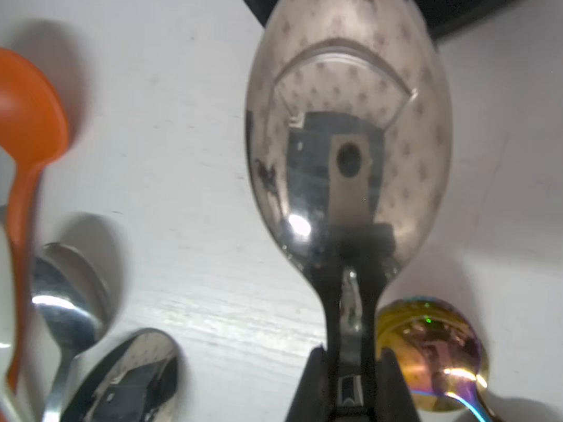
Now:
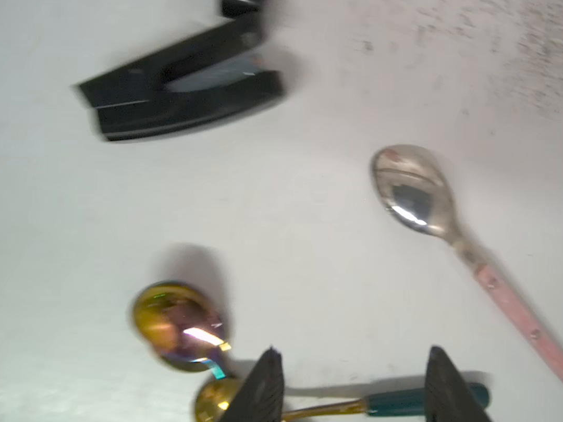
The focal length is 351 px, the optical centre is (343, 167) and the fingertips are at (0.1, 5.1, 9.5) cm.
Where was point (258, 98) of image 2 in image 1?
out of view
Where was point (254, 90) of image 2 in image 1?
out of view
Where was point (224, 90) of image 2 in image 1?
out of view
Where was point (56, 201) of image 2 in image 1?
[238, 174]
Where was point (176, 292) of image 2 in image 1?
[423, 313]
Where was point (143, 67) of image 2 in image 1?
out of view
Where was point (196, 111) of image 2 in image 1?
[448, 7]
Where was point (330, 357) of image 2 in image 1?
out of view
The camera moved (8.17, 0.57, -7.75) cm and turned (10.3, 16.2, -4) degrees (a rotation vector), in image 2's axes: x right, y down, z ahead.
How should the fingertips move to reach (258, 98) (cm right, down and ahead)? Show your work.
Match in image 1: out of view, so can't triangulate
Depth: about 20.1 cm
Right of the camera: about -4.9 cm
Down from the camera: about -3.7 cm
Offset = (right, down, depth) - fingertips = (-4.9, -3.7, 20.1) - (0.1, 5.1, 9.5) = (-5.0, -8.8, 10.6) cm
Between the fingers? no
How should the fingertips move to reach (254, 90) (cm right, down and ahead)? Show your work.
Match in image 1: out of view, so can't triangulate
Depth: about 20.1 cm
Right of the camera: about -5.1 cm
Down from the camera: about -4.1 cm
Offset = (right, down, depth) - fingertips = (-5.1, -4.1, 20.1) - (0.1, 5.1, 9.5) = (-5.2, -9.2, 10.6) cm
Between the fingers? no
